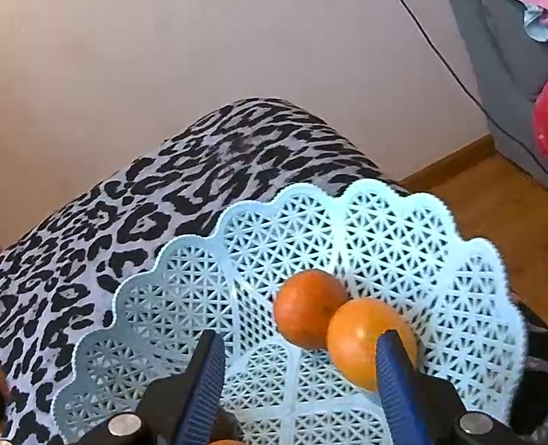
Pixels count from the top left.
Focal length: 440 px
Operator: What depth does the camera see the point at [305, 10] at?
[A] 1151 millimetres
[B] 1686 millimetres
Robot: [A]
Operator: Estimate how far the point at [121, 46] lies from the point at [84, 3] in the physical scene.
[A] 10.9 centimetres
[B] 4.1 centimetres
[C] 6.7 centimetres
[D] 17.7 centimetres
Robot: [D]
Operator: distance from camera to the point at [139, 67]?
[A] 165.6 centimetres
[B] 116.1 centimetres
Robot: [B]
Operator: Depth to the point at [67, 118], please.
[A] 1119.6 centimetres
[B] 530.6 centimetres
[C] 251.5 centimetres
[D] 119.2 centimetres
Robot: [D]
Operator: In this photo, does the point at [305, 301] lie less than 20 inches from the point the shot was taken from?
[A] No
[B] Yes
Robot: [B]
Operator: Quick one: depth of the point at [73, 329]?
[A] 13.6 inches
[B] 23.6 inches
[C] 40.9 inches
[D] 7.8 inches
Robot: [A]
